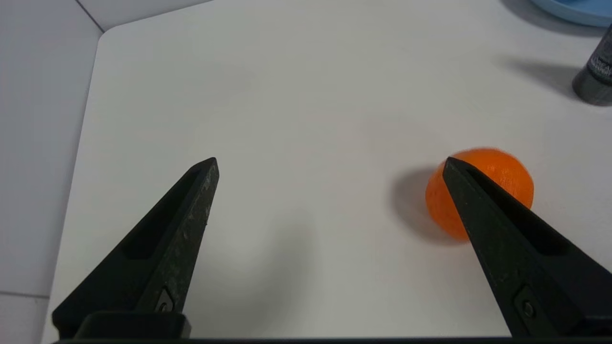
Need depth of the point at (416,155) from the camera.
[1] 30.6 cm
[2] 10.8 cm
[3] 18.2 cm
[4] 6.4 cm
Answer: [1]
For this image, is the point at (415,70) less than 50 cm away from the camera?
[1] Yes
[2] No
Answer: [1]
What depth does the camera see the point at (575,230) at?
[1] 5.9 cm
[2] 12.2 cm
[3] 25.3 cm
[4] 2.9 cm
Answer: [3]
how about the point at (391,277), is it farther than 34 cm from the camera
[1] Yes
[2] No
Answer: [2]
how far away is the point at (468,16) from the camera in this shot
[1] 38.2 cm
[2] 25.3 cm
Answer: [1]
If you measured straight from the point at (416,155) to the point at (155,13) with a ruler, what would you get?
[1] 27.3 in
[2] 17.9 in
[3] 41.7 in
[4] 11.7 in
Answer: [2]
